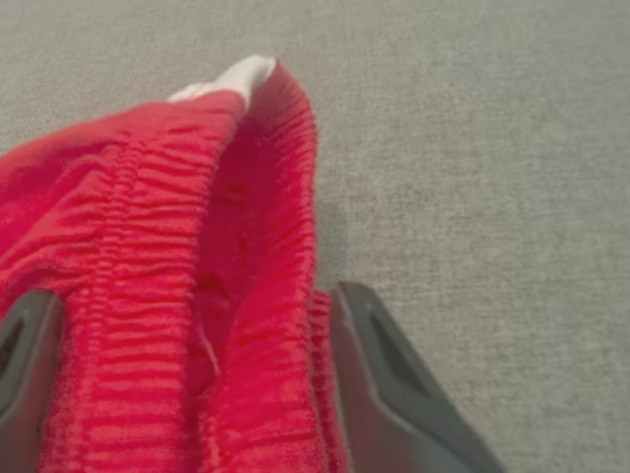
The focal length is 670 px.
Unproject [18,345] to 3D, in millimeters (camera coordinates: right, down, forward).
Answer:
(-40, 15, 85)

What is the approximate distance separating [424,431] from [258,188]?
0.062 metres

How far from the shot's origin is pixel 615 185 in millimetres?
147

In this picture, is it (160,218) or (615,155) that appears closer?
(160,218)

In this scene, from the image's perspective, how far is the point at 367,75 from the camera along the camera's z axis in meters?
0.192

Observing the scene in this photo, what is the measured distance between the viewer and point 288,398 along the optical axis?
0.102m

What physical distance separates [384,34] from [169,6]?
95 mm

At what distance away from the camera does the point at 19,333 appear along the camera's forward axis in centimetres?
8.8

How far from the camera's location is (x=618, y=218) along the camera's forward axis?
0.463 feet

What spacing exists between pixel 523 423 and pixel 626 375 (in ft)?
0.061

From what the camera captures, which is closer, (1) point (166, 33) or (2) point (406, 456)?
(2) point (406, 456)

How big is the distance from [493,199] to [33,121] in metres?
0.147

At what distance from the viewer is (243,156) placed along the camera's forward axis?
0.129 m

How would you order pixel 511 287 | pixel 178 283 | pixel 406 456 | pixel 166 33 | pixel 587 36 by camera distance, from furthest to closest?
pixel 166 33
pixel 587 36
pixel 511 287
pixel 178 283
pixel 406 456

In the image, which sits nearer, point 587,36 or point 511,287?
point 511,287

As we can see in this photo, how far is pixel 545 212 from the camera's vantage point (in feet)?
0.476

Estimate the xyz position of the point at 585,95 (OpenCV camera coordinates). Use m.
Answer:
(0.062, -0.033, 0.169)

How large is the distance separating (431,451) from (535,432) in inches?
1.78

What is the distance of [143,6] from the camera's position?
0.257 m

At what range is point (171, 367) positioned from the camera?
0.313 ft

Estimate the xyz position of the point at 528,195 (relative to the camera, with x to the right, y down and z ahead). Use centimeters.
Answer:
(4.3, -0.9, 14.9)

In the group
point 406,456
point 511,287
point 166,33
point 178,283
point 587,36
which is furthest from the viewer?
point 166,33
